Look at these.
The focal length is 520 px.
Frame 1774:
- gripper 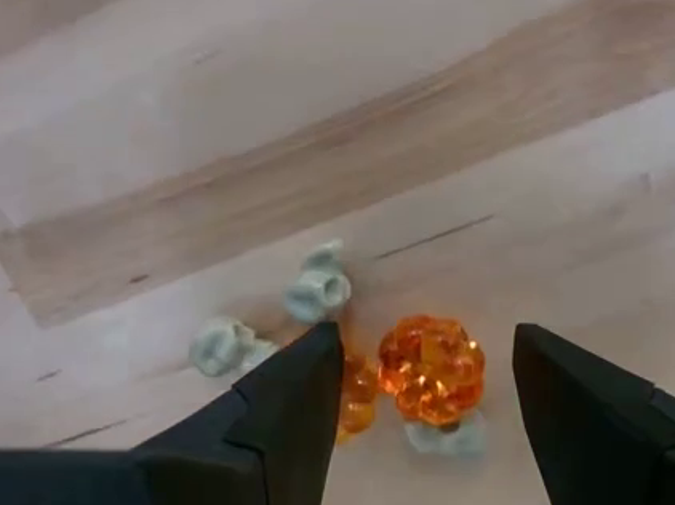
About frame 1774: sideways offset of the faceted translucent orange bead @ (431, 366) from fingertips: left by 1 millimeter
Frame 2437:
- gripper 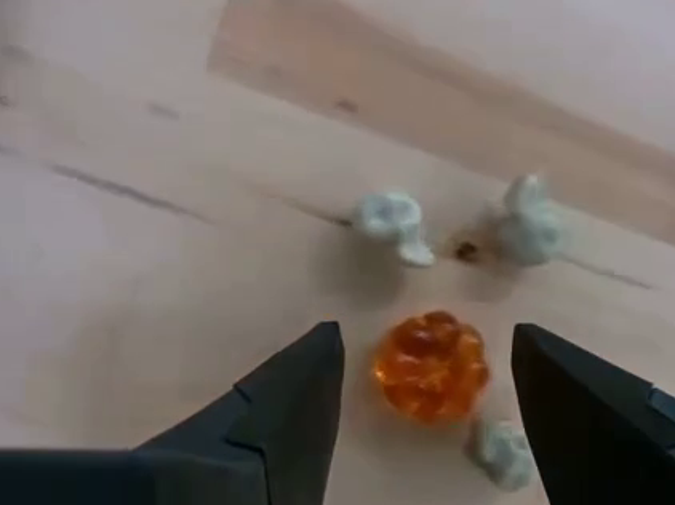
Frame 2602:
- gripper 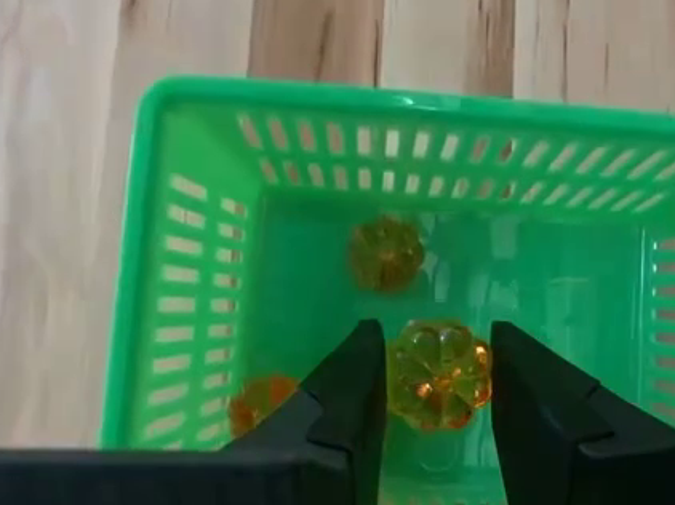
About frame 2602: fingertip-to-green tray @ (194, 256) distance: 64 millimeters
